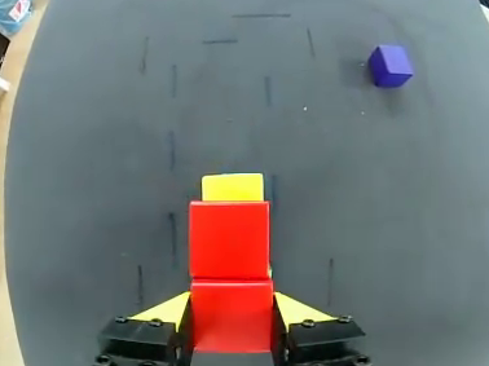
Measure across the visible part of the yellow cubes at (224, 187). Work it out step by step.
Physical size ≈ 3.0 cm
Opposite edges: (202, 187), (263, 187)
Apparent size = 263 - 202 = 61 px
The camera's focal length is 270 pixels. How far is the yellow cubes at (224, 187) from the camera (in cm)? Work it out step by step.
Depth = focal length × physical size / apparent size = 270 × 3.0 / 61 = 13.3 cm
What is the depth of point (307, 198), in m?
0.22
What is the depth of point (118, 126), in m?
0.23
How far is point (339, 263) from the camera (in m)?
0.21
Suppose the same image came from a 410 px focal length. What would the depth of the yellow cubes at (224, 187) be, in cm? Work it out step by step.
Depth = focal length × physical size / apparent size = 410 × 3.0 / 61 = 20.2 cm
